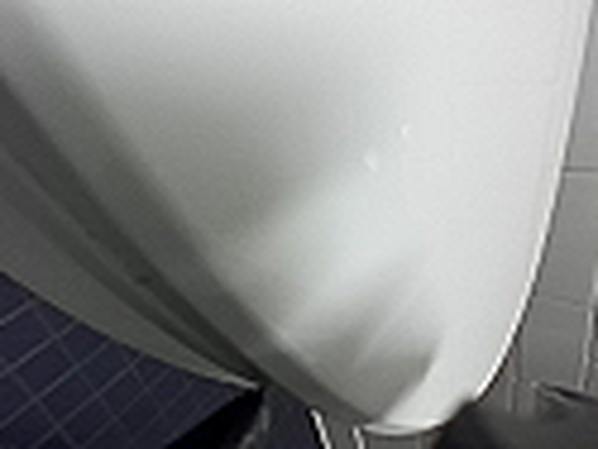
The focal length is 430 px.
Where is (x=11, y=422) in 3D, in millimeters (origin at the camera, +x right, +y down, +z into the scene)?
(-316, 220, 483)

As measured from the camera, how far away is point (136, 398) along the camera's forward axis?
59.8 cm

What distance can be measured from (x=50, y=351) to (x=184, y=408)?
237mm

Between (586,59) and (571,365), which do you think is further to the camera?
(571,365)

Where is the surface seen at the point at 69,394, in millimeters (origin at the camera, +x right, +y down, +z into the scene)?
(-277, 206, 528)

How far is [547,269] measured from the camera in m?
0.442

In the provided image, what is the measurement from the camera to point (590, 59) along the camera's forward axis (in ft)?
1.094

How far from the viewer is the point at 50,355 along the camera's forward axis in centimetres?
50.6

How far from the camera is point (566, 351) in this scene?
47.7 cm

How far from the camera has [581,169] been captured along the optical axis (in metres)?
0.376

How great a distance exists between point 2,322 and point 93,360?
11.8 centimetres

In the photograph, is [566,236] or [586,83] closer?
[586,83]

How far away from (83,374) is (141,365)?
0.077 metres

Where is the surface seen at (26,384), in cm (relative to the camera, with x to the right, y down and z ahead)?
(-30.4, 18.0, 49.0)

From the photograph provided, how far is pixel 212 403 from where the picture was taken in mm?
707

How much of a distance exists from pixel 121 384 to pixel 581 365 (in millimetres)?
576

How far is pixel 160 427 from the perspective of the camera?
0.635 m

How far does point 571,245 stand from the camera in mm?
415

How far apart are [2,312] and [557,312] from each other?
1.973ft

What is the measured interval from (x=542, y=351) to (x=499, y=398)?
0.395ft

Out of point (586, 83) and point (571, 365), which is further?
point (571, 365)
